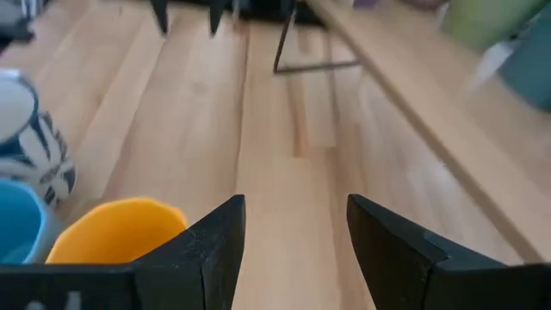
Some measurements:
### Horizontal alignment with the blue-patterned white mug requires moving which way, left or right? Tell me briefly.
For the blue-patterned white mug, it's left.

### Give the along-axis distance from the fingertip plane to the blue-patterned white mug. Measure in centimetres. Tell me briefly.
It's 10.7 cm.

